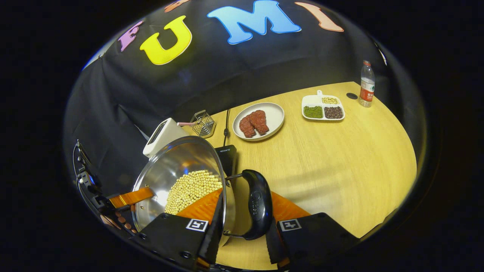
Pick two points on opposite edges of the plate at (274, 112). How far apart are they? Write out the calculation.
Actual size ≈ 21.2 cm
Edge pixels: (233, 129), (284, 114)
Apparent size = √((284 − 233)² + (129 − 114)²) = 53 px
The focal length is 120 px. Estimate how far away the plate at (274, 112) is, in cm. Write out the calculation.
Distance from the camera = focal length × actual size / apparent size = 120 × 21.2 / 53 = 48.0 cm
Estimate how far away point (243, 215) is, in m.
0.241
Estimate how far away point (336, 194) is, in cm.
19.0
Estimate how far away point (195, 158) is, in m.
0.213
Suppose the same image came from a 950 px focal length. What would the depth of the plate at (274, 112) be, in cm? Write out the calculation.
Distance from the camera = focal length × actual size / apparent size = 950 × 21.2 / 53 = 380.0 cm
